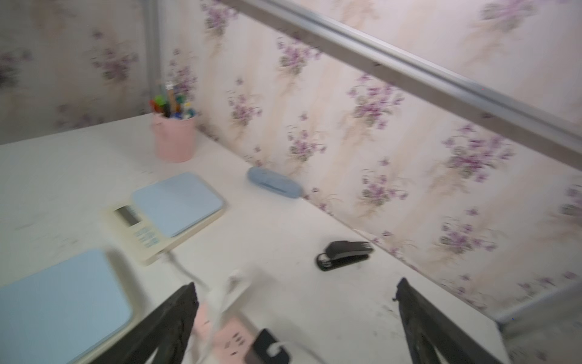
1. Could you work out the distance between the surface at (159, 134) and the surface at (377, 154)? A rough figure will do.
About 53 centimeters.
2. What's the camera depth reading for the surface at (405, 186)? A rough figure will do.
51 centimeters.
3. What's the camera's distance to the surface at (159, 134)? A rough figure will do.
The depth is 49 centimeters.
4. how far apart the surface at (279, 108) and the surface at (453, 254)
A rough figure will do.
Around 58 centimeters.
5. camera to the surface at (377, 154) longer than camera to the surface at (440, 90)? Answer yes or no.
Yes.
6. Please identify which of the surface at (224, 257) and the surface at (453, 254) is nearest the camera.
The surface at (224, 257) is closer.
